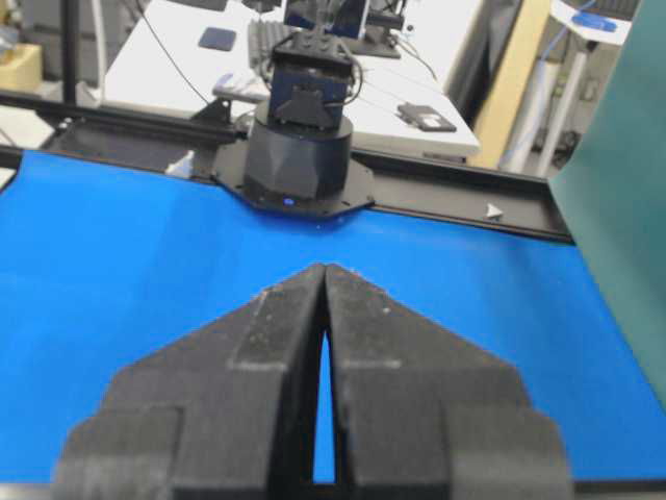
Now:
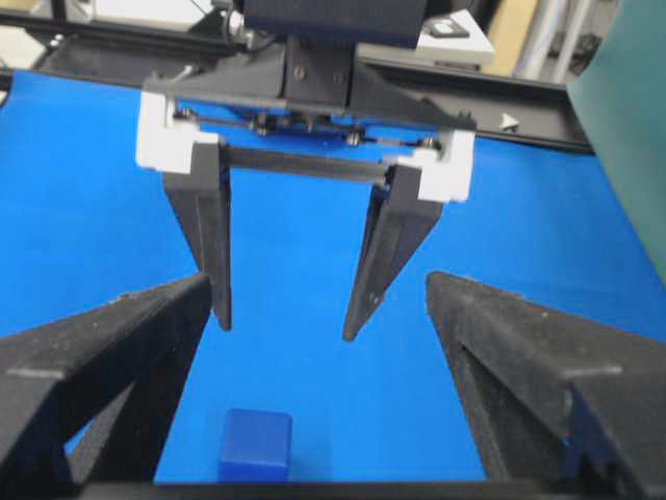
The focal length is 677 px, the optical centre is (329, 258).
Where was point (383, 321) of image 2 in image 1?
hidden
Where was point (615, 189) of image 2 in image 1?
[595, 277]
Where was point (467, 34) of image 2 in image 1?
[454, 129]
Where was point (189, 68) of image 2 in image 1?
[192, 153]
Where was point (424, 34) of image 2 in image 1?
[412, 128]
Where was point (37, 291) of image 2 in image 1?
[36, 360]
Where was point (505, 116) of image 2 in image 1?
[489, 206]
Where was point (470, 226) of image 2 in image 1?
[456, 309]
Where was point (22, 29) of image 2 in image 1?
[32, 112]
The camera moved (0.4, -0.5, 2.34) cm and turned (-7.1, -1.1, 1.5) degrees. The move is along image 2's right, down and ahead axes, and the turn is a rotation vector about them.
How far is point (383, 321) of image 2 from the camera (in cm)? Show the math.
Match in image 1: hidden, so can't triangulate
Depth ≈ 54.9 cm
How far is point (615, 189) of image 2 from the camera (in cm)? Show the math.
Match in image 1: (595, 277)
Lens distortion: small
Without the rotation = (595, 277) rotated by (7.1, 1.1, -1.5) degrees = (611, 185)
Shift in x = 611 - 615 = -4 px, too small to triangulate
Depth ≈ 74.3 cm
